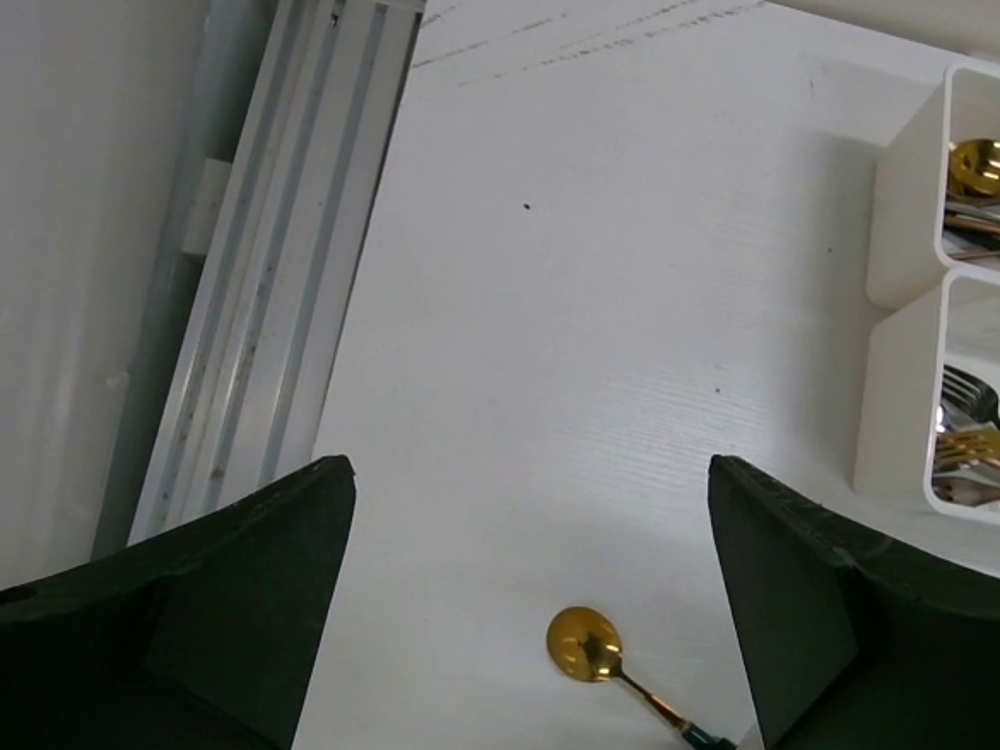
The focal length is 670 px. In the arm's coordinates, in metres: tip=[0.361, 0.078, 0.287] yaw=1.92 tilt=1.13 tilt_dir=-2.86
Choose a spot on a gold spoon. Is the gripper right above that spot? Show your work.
Gold spoon: pixel (583, 639)
Spot straight below the gripper: (484, 526)
Error right in the picture ≈ 0.061 m
Error up in the picture ≈ -0.068 m
Picture right, in the arm's axes = (cos(yaw), sin(yaw)) = (cos(1.92), sin(1.92)) = (-0.342, 0.940)
Picture up, in the arm's axes = (-sin(yaw), cos(yaw)) = (-0.940, -0.342)
Move = error right × picture right + error up × picture up = 0.061 × (-0.342, 0.940) + (-0.068) × (-0.940, -0.342) = (0.043, 0.081) m
New position = tip + move = (0.361, 0.078) + (0.043, 0.081) = (0.404, 0.159) m
Distance to move = √(0.043² + 0.081²) = 0.092 m
Lined up (within 0.02 m)? 0.092 ≥ 0.02, so no
